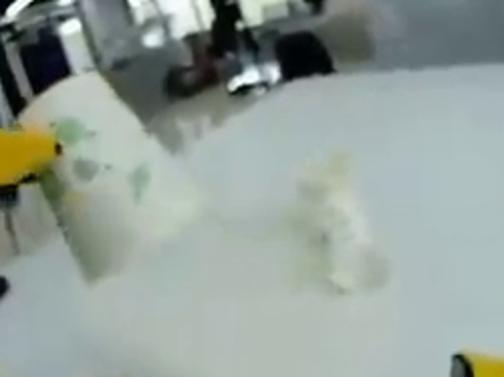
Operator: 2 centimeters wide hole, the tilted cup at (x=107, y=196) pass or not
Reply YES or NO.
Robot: NO.
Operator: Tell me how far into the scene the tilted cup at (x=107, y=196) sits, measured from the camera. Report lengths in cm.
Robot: 18.3 centimeters.
